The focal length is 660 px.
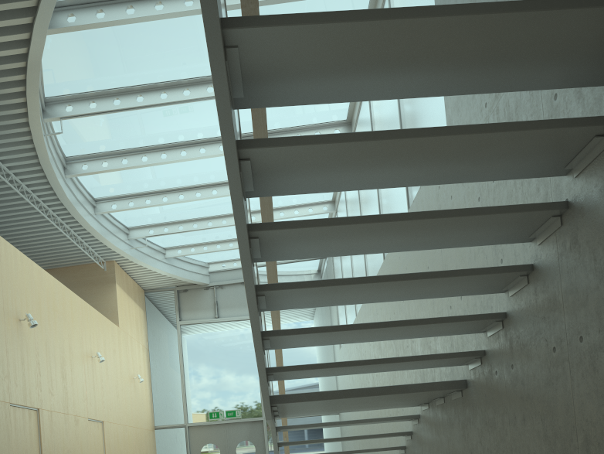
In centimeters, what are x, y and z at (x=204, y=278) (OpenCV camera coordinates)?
(-249, 130, 1710)

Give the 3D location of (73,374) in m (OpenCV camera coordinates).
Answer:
(-3.65, 2.28, 10.31)

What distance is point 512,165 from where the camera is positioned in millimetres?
3118

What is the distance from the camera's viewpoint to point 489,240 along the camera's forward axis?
359cm

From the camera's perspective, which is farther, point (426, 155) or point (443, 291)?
point (443, 291)

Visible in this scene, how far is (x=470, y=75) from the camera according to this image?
272 centimetres

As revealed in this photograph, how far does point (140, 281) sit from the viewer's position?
1631cm

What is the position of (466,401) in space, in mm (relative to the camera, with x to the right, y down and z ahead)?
(1271, 1298, 4909)

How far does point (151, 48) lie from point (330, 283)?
18.9ft

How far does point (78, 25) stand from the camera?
24.8 feet

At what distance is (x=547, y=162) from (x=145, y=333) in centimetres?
1457

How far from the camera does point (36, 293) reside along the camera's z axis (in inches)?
367

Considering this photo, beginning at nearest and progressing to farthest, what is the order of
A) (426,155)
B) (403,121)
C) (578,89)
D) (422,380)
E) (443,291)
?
(426,155) → (578,89) → (443,291) → (422,380) → (403,121)

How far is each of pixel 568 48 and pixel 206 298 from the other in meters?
15.1

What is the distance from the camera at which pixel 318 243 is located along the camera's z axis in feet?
11.2

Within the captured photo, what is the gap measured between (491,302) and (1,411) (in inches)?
233

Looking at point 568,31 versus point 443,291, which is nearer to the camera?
point 568,31

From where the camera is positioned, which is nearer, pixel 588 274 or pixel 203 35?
pixel 588 274

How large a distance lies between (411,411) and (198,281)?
1055 cm

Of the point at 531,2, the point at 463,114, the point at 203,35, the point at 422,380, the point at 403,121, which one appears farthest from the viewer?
the point at 203,35

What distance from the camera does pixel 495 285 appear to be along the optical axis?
3877 millimetres

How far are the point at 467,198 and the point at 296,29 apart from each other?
9.13 feet

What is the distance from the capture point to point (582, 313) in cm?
304
